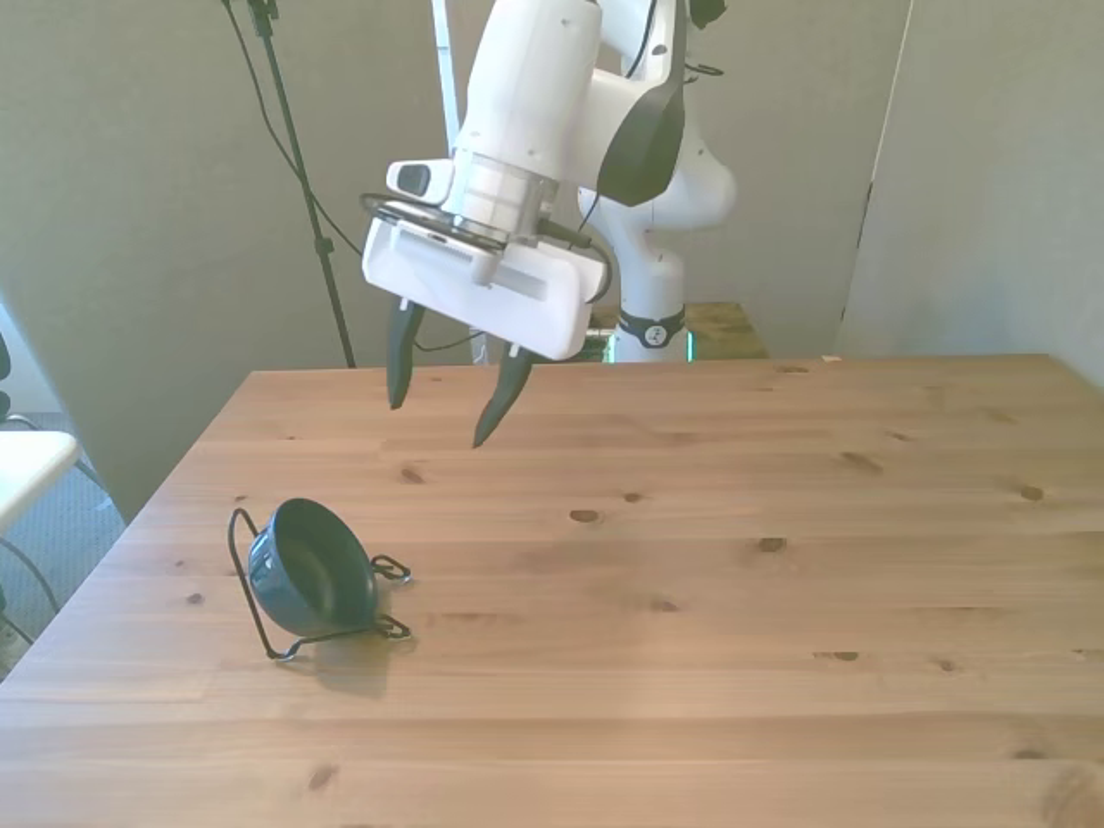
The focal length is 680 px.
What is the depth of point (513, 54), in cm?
45.4
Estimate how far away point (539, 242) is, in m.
0.511
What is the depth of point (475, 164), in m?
0.478
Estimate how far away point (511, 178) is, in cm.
47.8
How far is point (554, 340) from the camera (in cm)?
50.2
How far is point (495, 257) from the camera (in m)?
0.512
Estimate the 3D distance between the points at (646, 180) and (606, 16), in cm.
23.0
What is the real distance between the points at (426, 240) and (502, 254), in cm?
7.1
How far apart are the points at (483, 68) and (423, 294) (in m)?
0.171
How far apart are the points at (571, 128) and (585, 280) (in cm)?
10.9
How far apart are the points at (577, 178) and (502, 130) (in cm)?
11.3
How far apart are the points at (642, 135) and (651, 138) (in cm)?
0.7
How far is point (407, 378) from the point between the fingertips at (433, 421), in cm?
4.7
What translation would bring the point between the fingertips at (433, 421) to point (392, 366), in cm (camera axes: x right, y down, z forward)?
-3.4, -4.7, -0.5
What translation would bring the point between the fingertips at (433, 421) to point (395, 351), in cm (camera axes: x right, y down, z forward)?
-3.0, -6.0, -0.9
